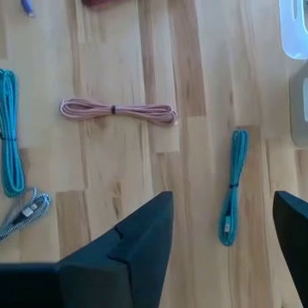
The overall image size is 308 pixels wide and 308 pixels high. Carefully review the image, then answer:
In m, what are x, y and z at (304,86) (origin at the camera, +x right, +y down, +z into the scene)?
(0.207, -0.094, 0.351)

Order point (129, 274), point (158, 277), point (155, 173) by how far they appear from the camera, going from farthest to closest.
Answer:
point (155, 173) → point (158, 277) → point (129, 274)

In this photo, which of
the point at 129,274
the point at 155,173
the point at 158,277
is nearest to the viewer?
the point at 129,274

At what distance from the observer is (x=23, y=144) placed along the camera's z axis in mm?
414

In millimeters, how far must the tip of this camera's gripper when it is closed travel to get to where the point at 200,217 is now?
310

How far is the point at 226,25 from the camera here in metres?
0.42

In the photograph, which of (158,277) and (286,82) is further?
(286,82)

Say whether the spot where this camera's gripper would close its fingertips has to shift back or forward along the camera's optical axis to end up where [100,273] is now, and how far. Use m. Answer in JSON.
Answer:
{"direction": "back", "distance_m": 0.058}

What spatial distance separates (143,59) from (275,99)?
21.1 centimetres

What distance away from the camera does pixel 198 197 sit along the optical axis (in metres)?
0.41

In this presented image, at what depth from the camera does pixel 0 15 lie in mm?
424

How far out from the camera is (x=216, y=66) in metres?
0.41

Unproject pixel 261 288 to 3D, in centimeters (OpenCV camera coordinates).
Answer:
(16.2, 20.5, 39.6)

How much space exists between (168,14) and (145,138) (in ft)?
0.64

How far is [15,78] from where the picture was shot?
41.4cm

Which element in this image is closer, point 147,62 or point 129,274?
point 129,274

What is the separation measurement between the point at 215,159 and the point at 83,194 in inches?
7.69

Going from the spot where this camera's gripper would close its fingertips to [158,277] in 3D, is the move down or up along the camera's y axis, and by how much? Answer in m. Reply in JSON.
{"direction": "down", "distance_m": 0.018}

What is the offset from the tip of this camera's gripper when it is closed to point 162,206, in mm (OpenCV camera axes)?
(-26, -2, -17)

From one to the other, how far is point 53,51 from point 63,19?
0.05 metres

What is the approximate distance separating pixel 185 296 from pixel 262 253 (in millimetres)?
131

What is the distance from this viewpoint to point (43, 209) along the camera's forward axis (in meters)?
0.40

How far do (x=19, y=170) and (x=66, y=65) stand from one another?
16.0 centimetres

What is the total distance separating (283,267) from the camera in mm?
397

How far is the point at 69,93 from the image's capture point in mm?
417

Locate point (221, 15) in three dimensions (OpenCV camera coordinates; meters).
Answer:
(0.106, -0.217, 0.419)

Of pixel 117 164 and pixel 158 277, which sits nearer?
pixel 158 277
